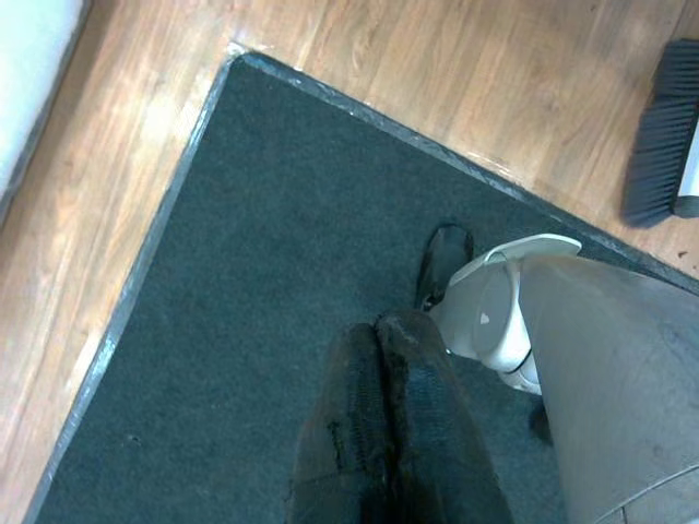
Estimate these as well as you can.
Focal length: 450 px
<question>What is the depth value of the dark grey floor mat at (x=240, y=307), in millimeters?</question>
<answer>647</answer>
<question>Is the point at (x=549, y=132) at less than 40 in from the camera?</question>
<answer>yes</answer>
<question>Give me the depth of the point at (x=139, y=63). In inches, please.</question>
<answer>23.8</answer>
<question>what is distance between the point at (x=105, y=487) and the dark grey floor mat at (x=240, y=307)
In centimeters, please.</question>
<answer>33.8</answer>
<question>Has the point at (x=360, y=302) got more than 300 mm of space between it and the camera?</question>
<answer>yes</answer>
